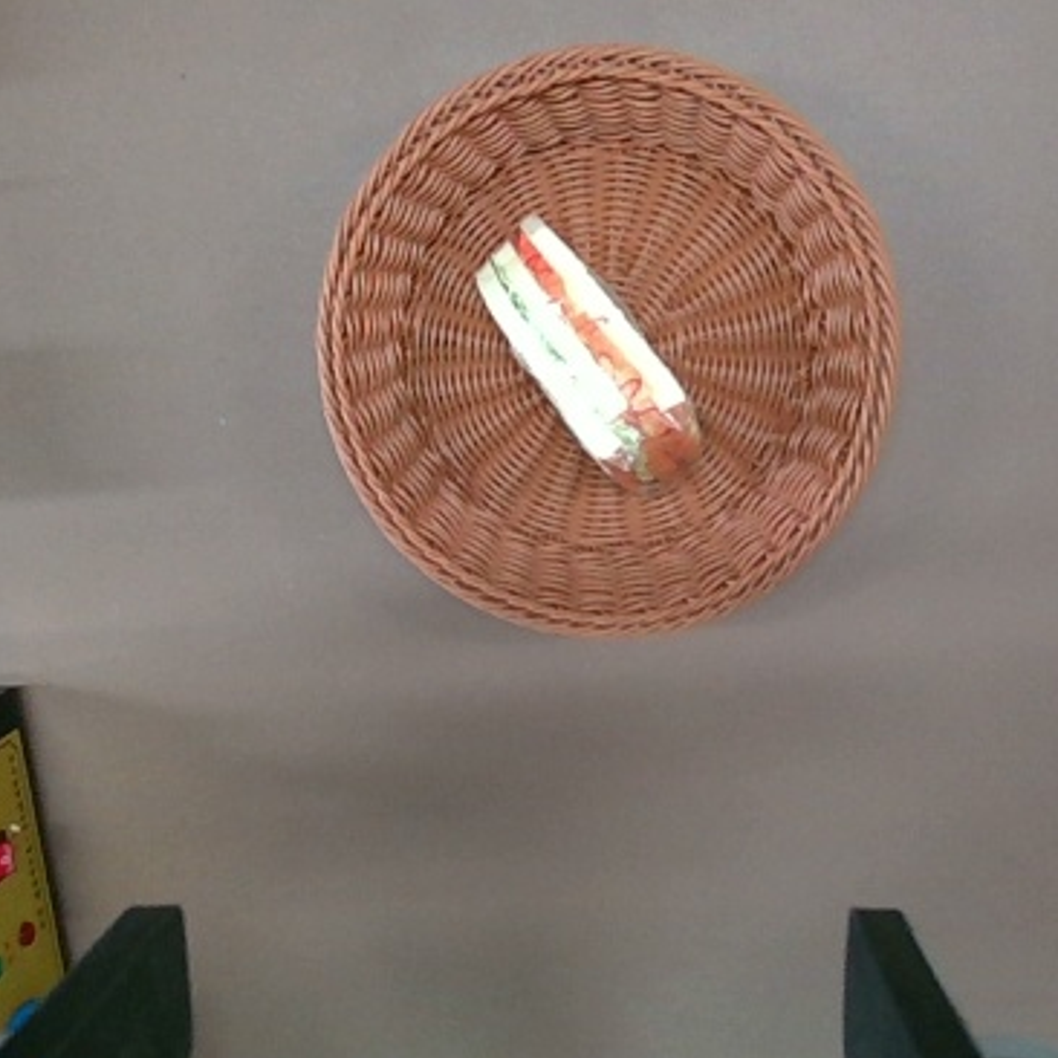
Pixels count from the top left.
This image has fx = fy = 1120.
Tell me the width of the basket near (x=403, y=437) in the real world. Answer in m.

Around 0.292 m.

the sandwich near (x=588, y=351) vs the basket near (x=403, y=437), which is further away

The basket.

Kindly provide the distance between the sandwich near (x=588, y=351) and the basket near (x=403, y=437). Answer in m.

Around 0.135 m.

